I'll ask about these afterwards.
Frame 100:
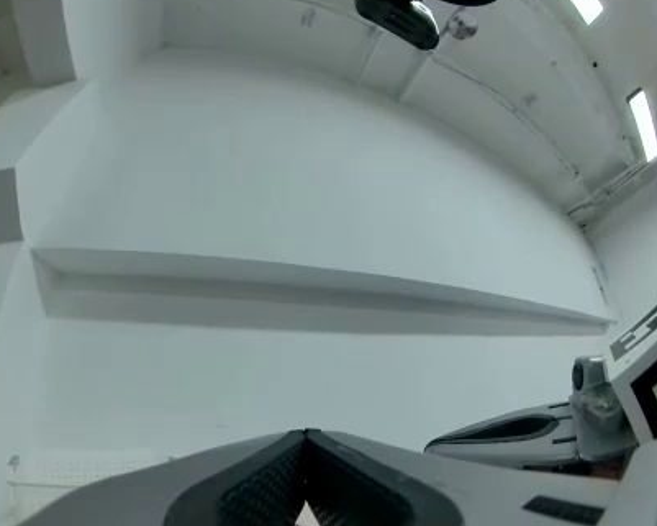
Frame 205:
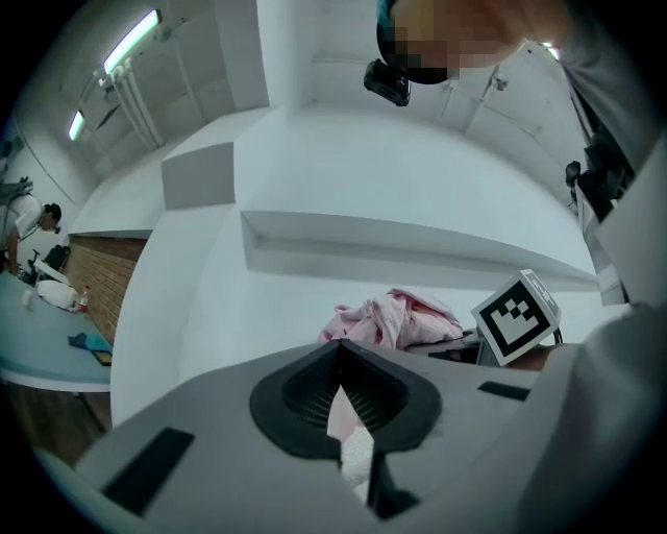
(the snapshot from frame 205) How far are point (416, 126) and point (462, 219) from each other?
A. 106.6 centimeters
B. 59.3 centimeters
A. 106.6 centimeters
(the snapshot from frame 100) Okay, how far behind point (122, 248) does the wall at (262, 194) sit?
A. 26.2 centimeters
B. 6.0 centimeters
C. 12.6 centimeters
A. 26.2 centimeters
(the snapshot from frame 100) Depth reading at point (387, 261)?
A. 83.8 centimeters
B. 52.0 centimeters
A. 83.8 centimeters
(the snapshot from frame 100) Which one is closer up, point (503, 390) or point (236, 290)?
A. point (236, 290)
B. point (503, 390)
A. point (236, 290)
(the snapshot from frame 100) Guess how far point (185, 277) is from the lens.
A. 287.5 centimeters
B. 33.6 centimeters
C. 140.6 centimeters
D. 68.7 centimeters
D. 68.7 centimeters
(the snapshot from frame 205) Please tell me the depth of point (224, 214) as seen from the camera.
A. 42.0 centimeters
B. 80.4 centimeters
A. 42.0 centimeters
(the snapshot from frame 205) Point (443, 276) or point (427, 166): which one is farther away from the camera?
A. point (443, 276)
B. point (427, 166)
B. point (427, 166)
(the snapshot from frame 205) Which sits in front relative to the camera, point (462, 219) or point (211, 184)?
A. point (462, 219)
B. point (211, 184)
B. point (211, 184)
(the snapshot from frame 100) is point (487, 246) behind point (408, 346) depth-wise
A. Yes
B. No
A. Yes
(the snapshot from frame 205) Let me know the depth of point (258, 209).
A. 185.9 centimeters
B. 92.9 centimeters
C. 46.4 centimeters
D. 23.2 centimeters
C. 46.4 centimeters
